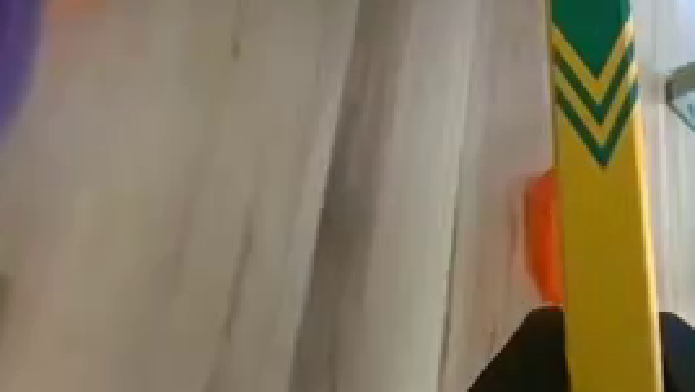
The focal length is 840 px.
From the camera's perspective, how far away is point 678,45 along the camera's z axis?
358mm

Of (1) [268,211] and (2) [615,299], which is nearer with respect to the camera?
(2) [615,299]

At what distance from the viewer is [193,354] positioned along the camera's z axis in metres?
0.17

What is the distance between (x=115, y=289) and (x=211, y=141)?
0.04m

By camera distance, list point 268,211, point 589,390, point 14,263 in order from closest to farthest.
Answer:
1. point 589,390
2. point 14,263
3. point 268,211

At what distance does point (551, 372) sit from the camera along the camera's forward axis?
82 millimetres

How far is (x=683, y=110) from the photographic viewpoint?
344mm

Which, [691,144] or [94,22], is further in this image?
[691,144]

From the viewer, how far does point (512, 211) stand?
248mm

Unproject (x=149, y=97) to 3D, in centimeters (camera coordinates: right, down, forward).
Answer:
(-3.7, -1.9, 17.7)

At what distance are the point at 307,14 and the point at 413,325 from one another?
3.15 inches

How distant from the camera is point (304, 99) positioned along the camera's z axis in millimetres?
203

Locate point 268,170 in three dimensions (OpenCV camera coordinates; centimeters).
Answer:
(-1.6, -0.6, 19.1)

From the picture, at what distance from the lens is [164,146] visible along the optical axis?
0.577ft

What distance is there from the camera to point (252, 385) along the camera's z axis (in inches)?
6.95

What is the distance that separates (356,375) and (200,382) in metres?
0.04

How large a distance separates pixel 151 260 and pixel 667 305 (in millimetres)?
204

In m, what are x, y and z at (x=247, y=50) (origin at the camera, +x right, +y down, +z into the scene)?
(-0.021, -0.032, 0.195)

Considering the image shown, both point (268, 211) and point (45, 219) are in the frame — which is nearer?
point (45, 219)

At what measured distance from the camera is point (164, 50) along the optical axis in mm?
181

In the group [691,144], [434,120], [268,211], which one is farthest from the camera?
[691,144]

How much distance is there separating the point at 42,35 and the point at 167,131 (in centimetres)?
2.7

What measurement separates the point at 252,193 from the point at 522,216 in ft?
0.31
